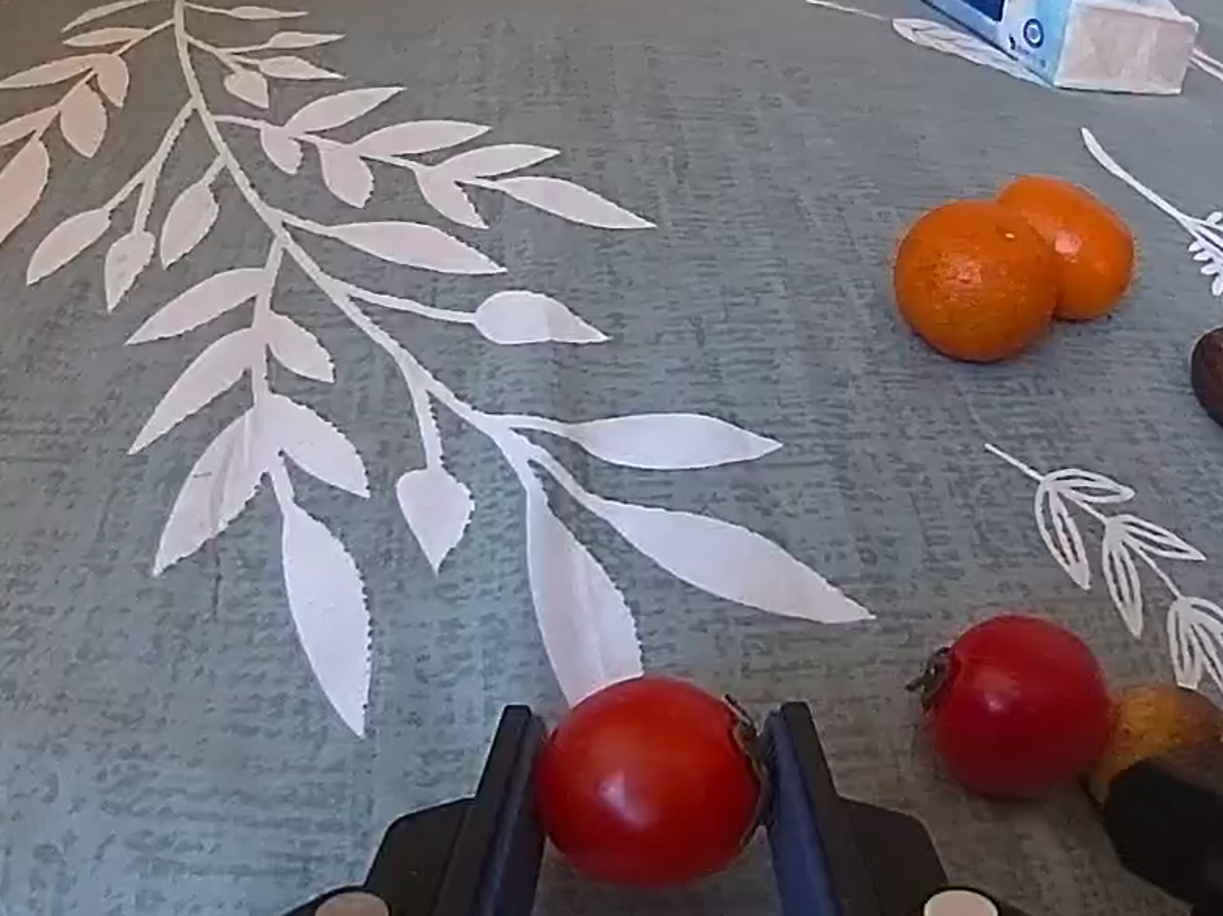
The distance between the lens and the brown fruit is 133 mm.
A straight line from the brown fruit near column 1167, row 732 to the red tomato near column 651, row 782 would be 85 mm long.
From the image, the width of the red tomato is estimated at 27 mm.
